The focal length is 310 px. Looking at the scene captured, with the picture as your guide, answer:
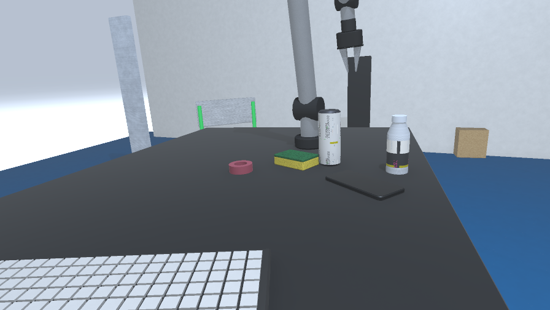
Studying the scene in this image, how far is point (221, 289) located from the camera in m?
0.31

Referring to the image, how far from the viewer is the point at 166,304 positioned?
0.954 feet

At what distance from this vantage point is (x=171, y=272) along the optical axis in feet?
1.12

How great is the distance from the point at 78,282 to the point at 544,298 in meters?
1.77

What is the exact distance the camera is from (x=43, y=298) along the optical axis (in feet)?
1.01

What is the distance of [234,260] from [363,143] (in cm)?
70.4

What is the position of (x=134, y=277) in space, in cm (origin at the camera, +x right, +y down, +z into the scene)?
(-15.3, 13.3, 33.3)

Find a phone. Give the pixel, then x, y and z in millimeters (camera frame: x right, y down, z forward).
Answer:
[365, 184], at (175, 57, 590)

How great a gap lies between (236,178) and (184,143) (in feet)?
1.61

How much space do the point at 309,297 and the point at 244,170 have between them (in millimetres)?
435

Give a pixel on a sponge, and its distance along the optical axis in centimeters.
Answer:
[296, 159], 72.8 centimeters

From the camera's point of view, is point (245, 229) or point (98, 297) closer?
point (98, 297)

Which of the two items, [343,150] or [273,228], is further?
[343,150]

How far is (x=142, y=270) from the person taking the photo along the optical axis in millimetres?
345

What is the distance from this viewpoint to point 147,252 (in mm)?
413

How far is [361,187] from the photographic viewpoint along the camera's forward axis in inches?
22.66

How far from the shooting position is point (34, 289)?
1.059 ft

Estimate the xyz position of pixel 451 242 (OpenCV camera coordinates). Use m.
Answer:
(0.229, 0.113, 0.396)

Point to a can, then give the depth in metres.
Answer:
[329, 137], 0.724 metres

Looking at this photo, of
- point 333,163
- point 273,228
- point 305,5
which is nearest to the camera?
point 273,228
